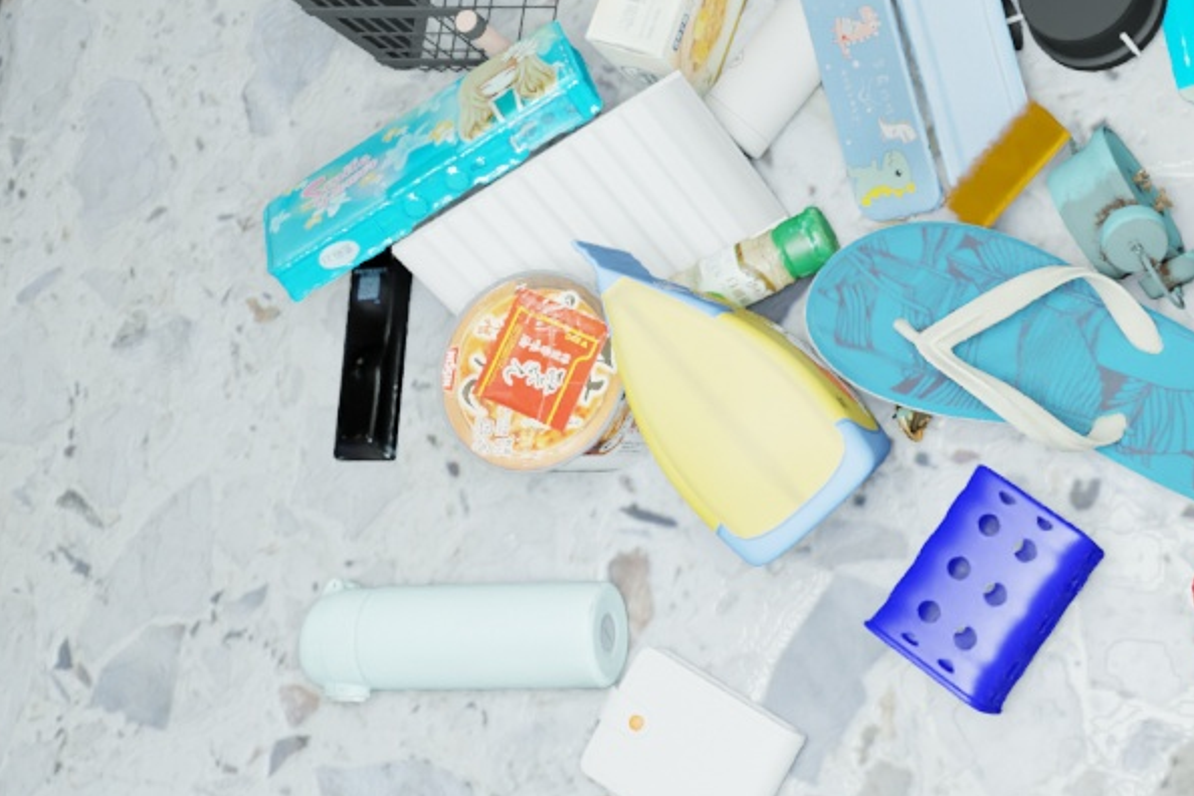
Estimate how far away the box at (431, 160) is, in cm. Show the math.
Opposite edges: (267, 263), (583, 60)
True size across the line of sight ≈ 24.1 cm
Apparent size = √((583 - 267)² + (263 - 60)²) = 376 px
Focal length ≈ 1840 px
Distance = focal length × true size / apparent size = 1840 × 24.1 / 376 = 117.9 cm
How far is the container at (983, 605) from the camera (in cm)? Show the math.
Opposite edges: (1047, 506), (926, 675)
True size across the line of sight ≈ 11.9 cm
Apparent size = √((1047 - 926)² + (675 - 506)²) = 208 px
Distance = focal length × true size / apparent size = 1840 × 11.9 / 208 = 105.3 cm
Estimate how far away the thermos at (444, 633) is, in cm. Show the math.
Opposite edges: (299, 643), (630, 639)
True size across the line of sight ≈ 20.8 cm
Apparent size = √((630 - 299)² + (643 - 639)²) = 331 px
Distance = focal length × true size / apparent size = 1840 × 20.8 / 331 = 115.6 cm
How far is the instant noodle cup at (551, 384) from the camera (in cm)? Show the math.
Opposite edges: (539, 274), (539, 470)
True size across the line of sight ≈ 12.1 cm
Apparent size = 470 - 274 = 196 px
Distance = focal length × true size / apparent size = 1840 × 12.1 / 196 = 113.6 cm
